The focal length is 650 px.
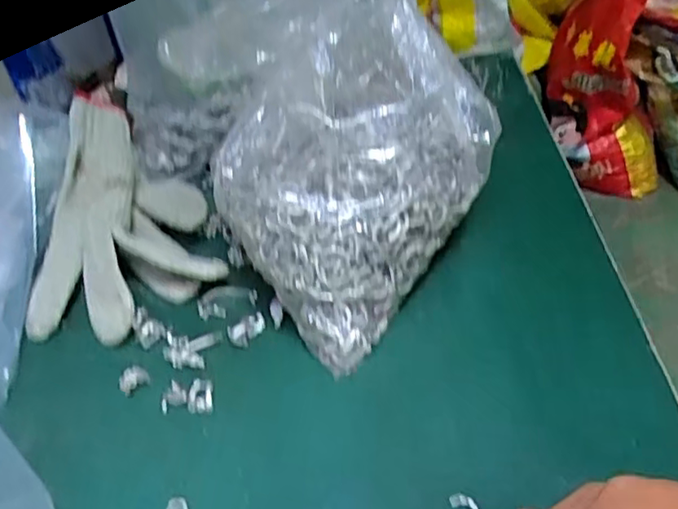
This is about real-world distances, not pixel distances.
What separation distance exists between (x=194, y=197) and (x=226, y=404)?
0.161m

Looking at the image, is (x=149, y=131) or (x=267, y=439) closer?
(x=267, y=439)

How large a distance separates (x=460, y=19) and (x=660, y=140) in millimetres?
650

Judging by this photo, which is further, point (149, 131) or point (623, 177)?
point (623, 177)

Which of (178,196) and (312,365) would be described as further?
(178,196)

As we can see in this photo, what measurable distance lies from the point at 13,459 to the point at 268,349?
13.9cm

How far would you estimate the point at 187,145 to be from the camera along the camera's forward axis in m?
0.496

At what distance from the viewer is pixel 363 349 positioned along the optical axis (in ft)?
1.157

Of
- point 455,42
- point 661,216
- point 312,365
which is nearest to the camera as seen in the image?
point 312,365

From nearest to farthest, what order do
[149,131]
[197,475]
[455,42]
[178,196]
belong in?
[197,475] < [178,196] < [149,131] < [455,42]

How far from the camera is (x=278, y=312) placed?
1.243 feet

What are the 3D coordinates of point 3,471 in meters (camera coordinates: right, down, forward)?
(-0.165, 0.106, 0.318)

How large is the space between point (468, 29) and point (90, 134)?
1.084 m

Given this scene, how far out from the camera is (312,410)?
0.332 metres

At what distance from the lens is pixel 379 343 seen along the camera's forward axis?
1.174 ft

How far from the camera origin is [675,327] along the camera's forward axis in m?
1.350

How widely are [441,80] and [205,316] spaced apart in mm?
197

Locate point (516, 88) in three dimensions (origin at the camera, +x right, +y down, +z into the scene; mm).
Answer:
(155, -145, 566)

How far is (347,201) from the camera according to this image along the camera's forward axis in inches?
13.32

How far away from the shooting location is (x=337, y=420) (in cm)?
32.7

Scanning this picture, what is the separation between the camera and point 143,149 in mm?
512

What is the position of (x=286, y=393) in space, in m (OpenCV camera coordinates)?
(-0.028, 0.074, 0.342)
